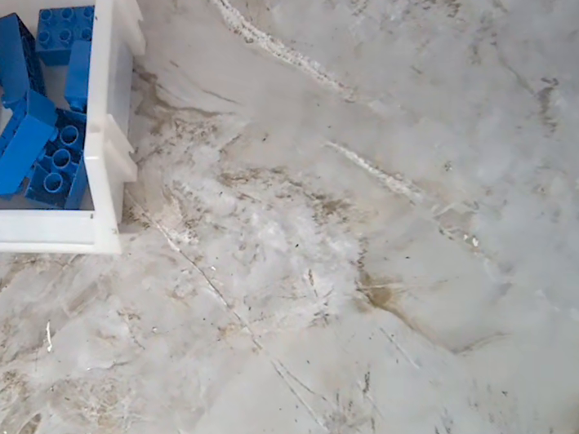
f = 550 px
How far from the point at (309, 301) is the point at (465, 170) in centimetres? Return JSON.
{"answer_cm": 12.2}
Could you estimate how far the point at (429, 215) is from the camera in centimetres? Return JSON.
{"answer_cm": 36.0}
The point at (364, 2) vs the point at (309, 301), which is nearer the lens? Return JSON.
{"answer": "point at (309, 301)"}
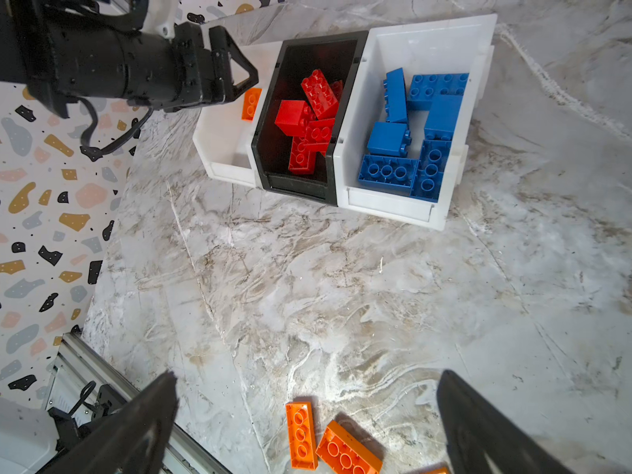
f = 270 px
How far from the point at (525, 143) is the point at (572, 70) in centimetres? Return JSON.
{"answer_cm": 7.9}
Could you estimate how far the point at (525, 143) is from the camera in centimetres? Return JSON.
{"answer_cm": 28.2}
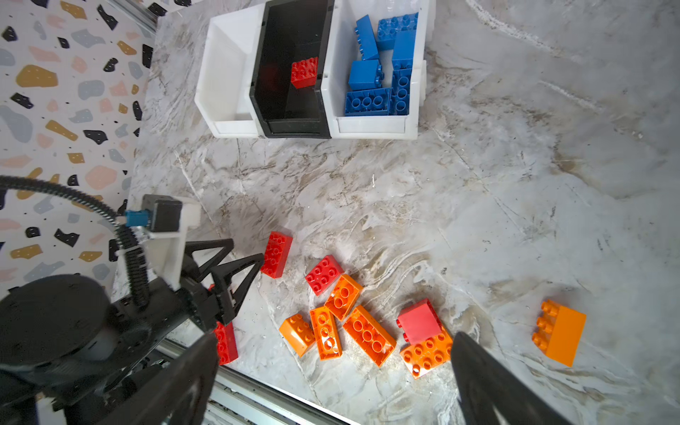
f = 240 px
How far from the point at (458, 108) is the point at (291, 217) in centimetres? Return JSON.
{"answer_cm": 28.2}
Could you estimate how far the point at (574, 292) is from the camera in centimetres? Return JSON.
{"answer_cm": 24.6}
